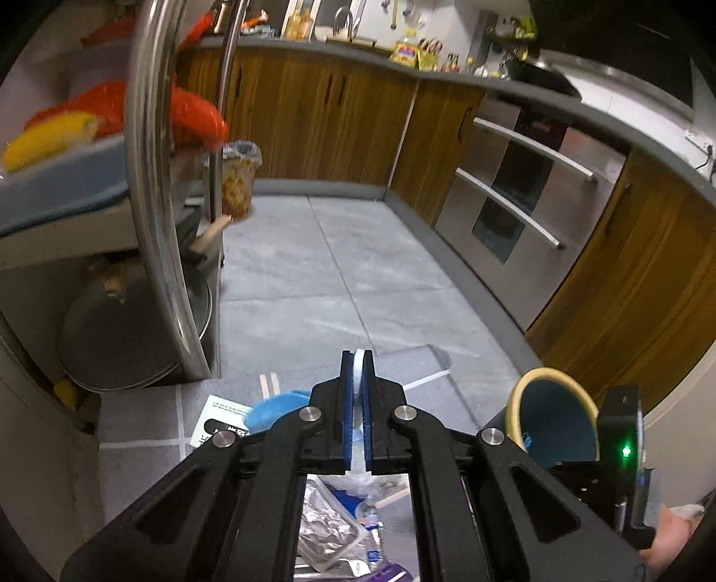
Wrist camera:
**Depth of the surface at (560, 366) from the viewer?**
589 mm.

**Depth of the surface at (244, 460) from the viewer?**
62 mm.

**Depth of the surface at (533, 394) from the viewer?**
420 mm.

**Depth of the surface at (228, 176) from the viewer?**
882 mm.

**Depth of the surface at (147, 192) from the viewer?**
152 mm.

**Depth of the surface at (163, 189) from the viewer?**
165 mm.

